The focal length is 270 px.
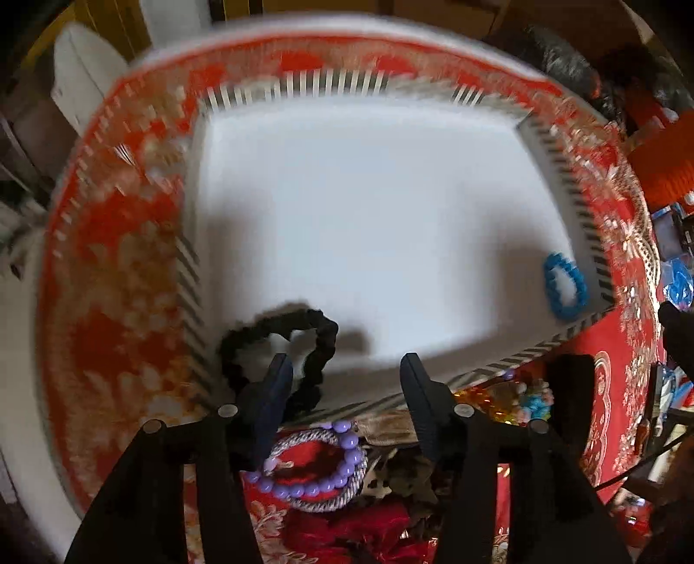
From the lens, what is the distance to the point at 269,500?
0.121 meters

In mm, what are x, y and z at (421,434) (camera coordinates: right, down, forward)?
(26, 50, 81)

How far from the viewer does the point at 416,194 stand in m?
0.176

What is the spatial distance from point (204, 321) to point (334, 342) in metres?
0.077

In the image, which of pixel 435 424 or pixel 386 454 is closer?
pixel 435 424

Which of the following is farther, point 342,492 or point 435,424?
point 342,492

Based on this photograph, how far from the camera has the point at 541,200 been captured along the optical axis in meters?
0.199

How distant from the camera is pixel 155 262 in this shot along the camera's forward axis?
0.479 ft

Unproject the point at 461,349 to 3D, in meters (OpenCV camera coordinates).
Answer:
(0.074, 0.037, 0.159)

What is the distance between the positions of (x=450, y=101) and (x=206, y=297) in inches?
10.37

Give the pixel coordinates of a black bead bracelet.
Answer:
[321,347]

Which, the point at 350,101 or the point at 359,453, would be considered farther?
the point at 350,101

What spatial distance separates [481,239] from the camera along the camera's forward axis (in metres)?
0.177

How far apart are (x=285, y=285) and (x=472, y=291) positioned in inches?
4.78

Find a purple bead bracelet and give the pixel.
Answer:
(343, 469)

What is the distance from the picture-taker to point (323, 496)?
0.391 feet

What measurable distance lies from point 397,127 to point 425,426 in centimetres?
21.2

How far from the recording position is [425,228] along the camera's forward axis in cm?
17.1

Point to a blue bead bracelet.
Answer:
(564,282)

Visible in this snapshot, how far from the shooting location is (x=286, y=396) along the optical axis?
0.328 ft
